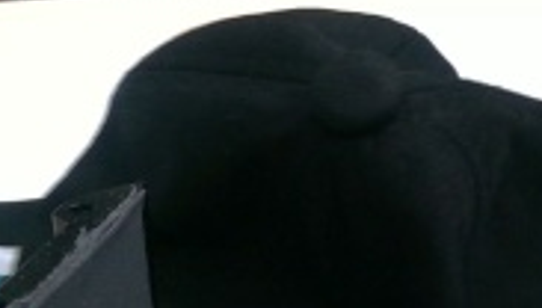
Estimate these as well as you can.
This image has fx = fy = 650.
Question: From the camera, how far is pixel (x=531, y=13)? I need it in centimeters.
Answer: 33.5 cm.

Question: In this picture, how far from the camera is pixel (x=93, y=34)? I need it in centimeters.
Answer: About 33.6 cm from the camera.

Question: Give the depth of pixel (x=146, y=34) relative to the camera. I need it in centimeters.
Answer: It's about 33.6 cm away.

Question: What's the distance from my viewpoint to pixel (x=149, y=37)? I need it in centimeters.
Answer: Pixel (x=149, y=37) sits about 33.4 cm away.

